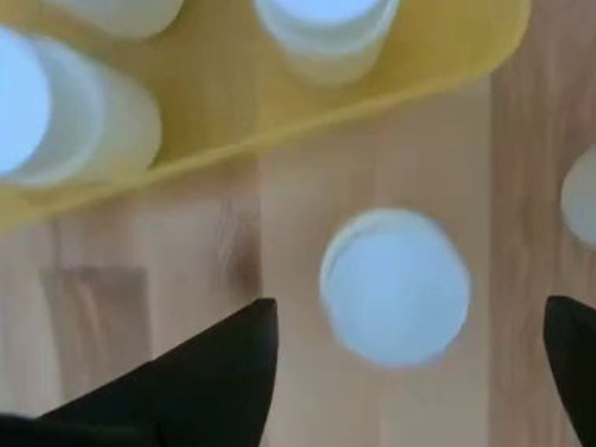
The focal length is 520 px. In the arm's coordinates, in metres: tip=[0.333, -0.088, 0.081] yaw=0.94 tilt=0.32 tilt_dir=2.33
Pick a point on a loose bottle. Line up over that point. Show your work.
Loose bottle: at (395, 286)
Where the gripper would land: (407, 307)
Error right in the image ~ -0.003 m
Error up in the image ~ 0.005 m
Image right, in the arm's axes = (cos(yaw), sin(yaw)) = (cos(0.94), sin(0.94)) = (0.590, 0.808)
Image up, in the arm's axes = (-sin(yaw), cos(yaw)) = (-0.808, 0.590)
Move = error right * image right + error up * image up = -0.003 * (0.590, 0.808) + 0.005 * (-0.808, 0.590) = (-0.006, 0.001) m
New position = tip + move = (0.333, -0.088) + (-0.006, 0.001) = (0.327, -0.087) m
Length of the move = sqrt((-0.006)**2 + 0.001**2) = 0.006 m
Lined up to begin with (within 0.02 m)? 0.006 < 0.02, so yes
